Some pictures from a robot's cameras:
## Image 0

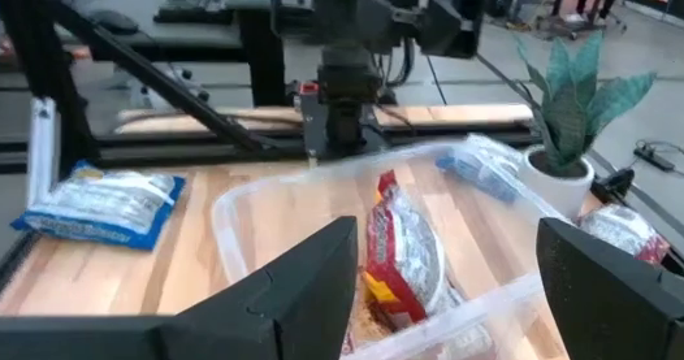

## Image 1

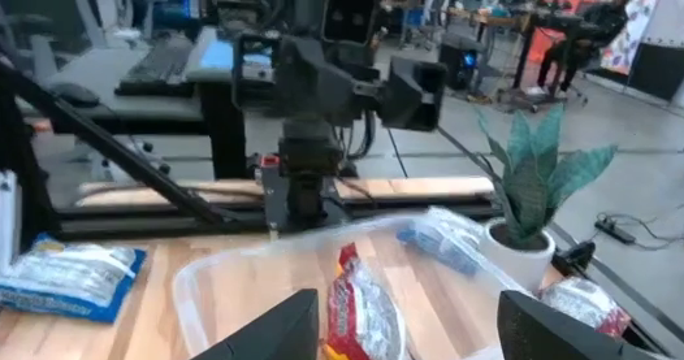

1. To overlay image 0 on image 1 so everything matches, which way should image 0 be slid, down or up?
Down
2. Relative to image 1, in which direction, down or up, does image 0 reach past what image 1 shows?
Down
